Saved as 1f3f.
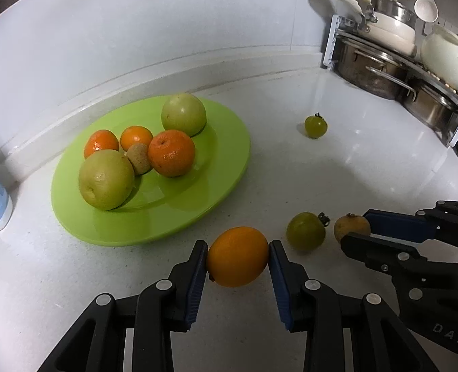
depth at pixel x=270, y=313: 114 mm
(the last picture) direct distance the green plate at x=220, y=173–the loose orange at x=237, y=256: 86 mm
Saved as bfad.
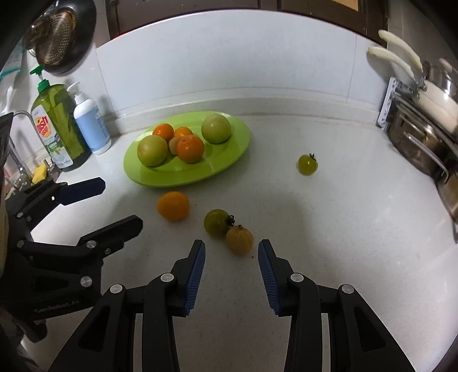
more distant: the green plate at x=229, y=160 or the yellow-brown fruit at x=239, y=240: the green plate
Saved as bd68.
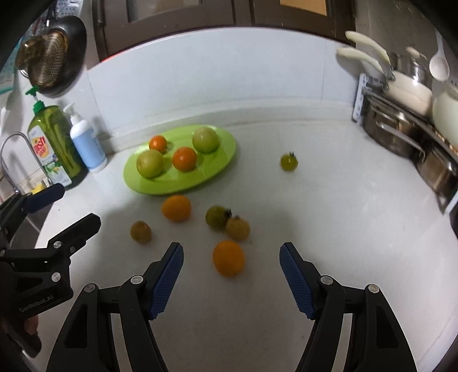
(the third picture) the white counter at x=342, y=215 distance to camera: 207 mm
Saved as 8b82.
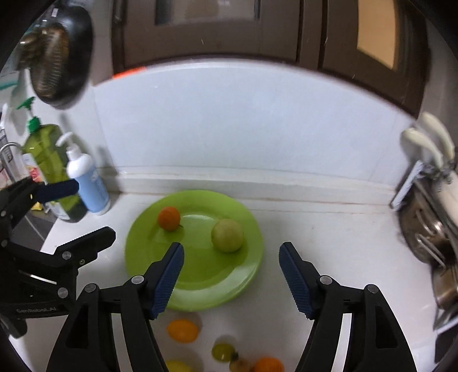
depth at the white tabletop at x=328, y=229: 301 mm
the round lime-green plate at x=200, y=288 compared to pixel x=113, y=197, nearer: the round lime-green plate at x=200, y=288
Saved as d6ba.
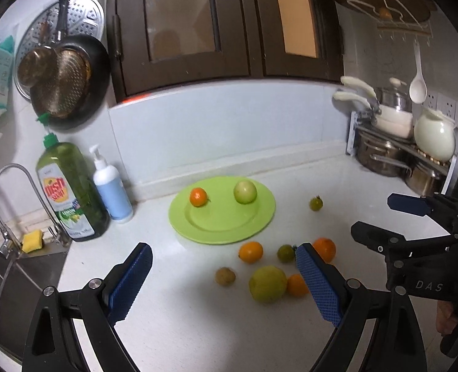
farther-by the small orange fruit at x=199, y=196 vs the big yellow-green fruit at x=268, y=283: 182 mm
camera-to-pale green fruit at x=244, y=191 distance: 382 mm
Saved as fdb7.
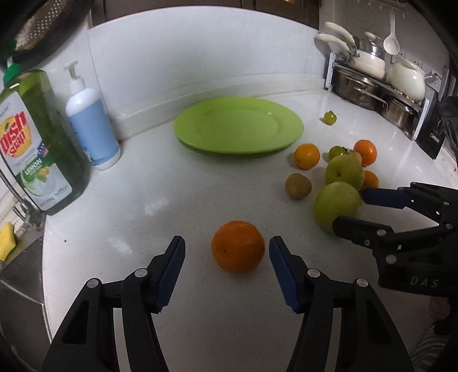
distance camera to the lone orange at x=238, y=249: 112 mm
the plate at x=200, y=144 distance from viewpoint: 221 mm
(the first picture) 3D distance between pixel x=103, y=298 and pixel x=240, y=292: 88 mm
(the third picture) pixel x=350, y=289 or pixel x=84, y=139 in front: pixel x=350, y=289
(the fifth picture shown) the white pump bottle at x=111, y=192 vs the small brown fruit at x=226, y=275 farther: the white pump bottle
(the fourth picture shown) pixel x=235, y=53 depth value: 230 mm
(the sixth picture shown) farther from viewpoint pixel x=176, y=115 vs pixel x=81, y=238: pixel x=176, y=115
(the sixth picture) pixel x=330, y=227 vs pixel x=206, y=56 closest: pixel x=330, y=227
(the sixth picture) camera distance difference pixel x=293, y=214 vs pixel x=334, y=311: 68 mm
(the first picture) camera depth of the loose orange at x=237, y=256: 102 mm
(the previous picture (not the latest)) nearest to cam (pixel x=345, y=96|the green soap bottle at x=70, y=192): the green soap bottle at x=70, y=192
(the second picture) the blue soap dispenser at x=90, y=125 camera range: 262 mm
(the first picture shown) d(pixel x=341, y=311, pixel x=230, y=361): 80 mm
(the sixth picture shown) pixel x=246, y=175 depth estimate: 209 mm
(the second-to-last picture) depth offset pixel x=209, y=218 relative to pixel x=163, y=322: 177 mm
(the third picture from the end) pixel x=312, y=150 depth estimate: 288 mm
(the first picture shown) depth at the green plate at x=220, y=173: 173 mm
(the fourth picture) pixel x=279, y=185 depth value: 328 mm
